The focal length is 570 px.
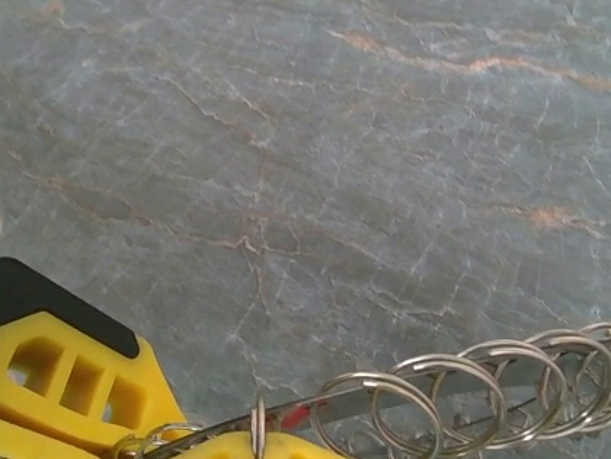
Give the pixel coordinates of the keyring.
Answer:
[476, 398]

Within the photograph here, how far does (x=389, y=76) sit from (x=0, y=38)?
0.951 ft

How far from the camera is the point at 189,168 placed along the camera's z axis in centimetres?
32.6

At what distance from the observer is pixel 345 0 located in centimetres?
39.7

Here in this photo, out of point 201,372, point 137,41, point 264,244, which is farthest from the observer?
point 137,41

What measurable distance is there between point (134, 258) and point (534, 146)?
22.1 cm

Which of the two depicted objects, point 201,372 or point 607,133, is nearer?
point 201,372

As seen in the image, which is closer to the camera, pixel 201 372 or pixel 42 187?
pixel 201 372

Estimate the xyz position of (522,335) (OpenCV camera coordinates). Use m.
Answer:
(0.095, 0.047, 0.255)

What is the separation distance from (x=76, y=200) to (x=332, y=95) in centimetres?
16.3

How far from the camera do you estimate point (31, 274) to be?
0.111 meters

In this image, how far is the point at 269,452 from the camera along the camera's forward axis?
8.1 cm

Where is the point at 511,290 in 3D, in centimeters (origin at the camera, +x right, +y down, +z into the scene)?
(9.4, 2.8, 26.8)

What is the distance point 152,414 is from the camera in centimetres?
12.9

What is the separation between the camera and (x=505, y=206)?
29.4 cm

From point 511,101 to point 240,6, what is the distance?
0.197 metres

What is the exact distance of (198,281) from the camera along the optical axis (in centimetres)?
28.3

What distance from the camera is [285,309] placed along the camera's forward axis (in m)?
0.271
